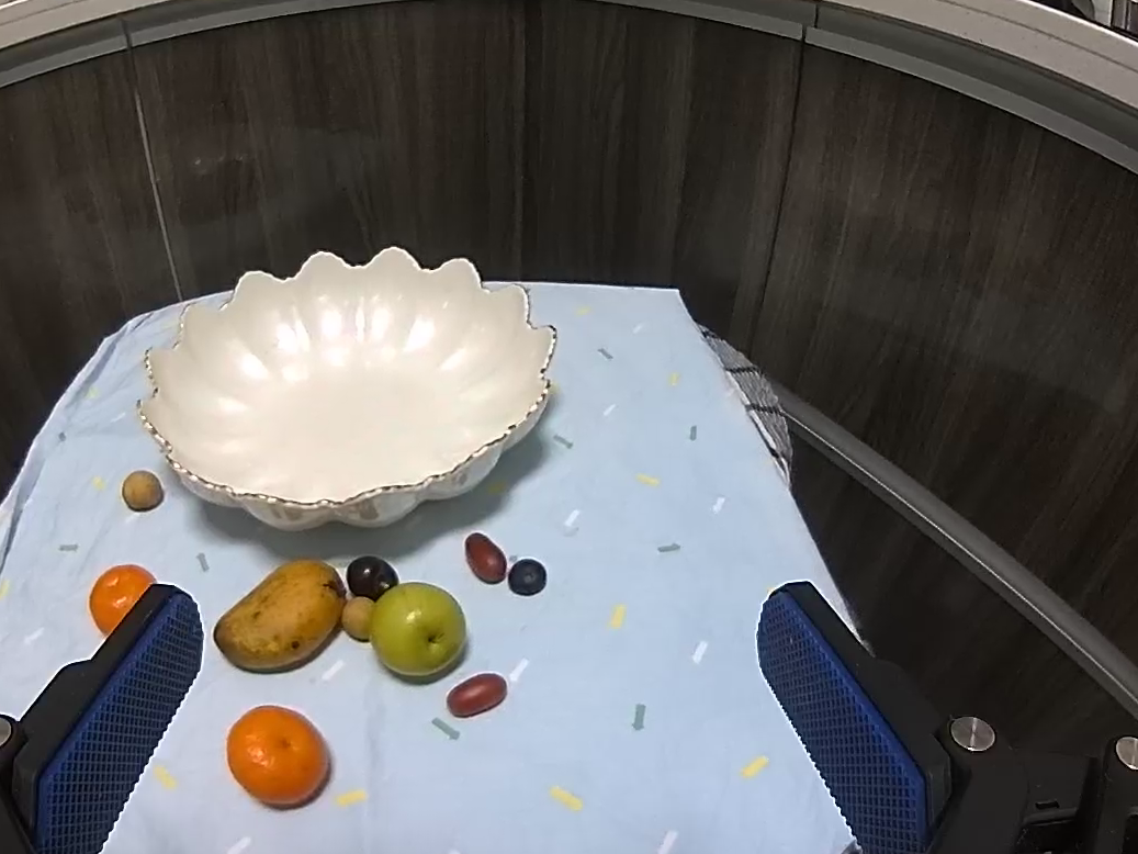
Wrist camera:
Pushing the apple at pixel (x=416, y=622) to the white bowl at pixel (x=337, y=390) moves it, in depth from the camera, farther
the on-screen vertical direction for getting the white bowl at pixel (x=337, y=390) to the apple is down
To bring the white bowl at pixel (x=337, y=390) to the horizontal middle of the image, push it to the right.
